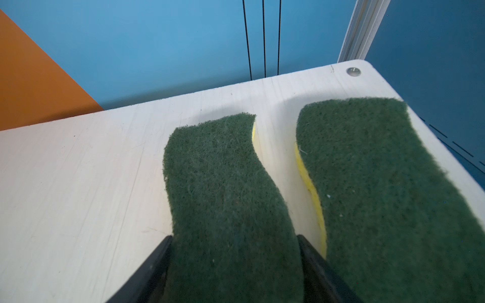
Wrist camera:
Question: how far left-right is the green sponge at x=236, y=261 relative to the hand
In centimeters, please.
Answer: right by 0.1

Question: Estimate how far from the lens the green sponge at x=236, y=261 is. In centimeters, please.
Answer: 8.1

